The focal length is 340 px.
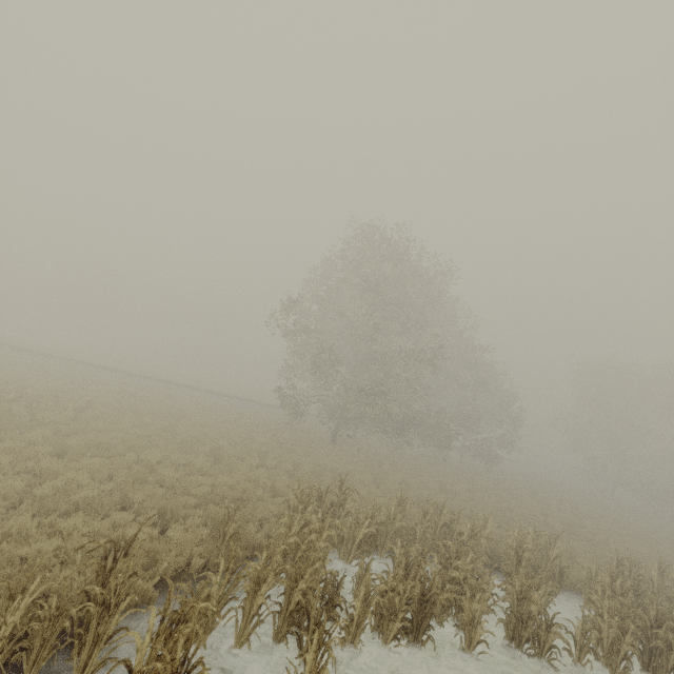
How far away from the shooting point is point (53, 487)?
8828mm

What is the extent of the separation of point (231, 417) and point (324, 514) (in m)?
18.2

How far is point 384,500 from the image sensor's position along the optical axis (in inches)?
582

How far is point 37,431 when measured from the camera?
11.7m

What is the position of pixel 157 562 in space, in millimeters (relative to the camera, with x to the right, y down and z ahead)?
(-3748, 4716, 7035)

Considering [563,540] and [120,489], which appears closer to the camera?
[120,489]

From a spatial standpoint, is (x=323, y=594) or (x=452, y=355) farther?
(x=452, y=355)

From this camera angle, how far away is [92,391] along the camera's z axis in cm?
2053

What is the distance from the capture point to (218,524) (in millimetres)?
8914

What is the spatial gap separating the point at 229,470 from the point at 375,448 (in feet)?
61.4

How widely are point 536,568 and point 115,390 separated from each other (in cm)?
2627

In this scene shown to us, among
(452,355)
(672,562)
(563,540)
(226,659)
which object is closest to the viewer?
(226,659)

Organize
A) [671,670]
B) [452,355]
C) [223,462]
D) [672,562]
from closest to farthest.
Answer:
[671,670], [223,462], [672,562], [452,355]

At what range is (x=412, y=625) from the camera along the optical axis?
7074 millimetres

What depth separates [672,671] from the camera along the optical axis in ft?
27.7

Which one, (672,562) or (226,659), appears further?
(672,562)

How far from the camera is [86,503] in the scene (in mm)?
8484

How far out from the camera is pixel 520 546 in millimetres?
11000

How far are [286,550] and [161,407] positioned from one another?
18.3 metres
